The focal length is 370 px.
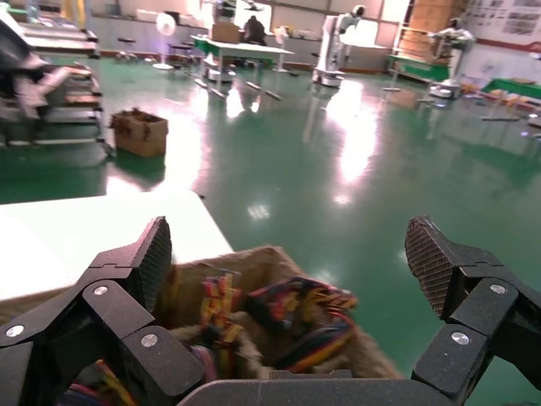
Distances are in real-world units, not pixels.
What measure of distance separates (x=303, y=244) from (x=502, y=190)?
8.348ft

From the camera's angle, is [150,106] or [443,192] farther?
[150,106]

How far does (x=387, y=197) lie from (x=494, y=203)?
108.9cm

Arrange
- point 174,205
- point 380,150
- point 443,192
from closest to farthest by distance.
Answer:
1. point 174,205
2. point 443,192
3. point 380,150

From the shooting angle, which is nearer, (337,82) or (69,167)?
(69,167)

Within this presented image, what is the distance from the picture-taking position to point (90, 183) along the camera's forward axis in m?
2.489

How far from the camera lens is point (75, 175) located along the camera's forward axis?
8.414ft

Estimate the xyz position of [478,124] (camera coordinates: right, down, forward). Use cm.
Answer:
(338.9, -127.9, 607.7)

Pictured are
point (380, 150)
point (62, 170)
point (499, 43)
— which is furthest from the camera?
point (499, 43)

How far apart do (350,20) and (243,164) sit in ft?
17.754

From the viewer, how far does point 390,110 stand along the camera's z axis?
19.750 ft

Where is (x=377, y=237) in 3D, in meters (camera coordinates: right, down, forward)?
(0.723, 0.232, 2.512)

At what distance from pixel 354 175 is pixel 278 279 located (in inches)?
120.18

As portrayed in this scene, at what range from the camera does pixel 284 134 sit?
163.85 inches

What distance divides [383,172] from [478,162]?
1565 mm

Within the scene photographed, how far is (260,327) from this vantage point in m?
0.402

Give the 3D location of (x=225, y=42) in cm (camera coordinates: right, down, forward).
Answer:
(-68.8, -242.2, 557.1)

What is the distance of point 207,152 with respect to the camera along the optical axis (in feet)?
10.920

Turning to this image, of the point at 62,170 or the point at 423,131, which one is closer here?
the point at 62,170

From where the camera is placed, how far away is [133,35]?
6.621 m

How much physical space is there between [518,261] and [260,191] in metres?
1.878

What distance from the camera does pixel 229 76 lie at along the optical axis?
622.5cm

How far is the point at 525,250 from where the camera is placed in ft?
8.929
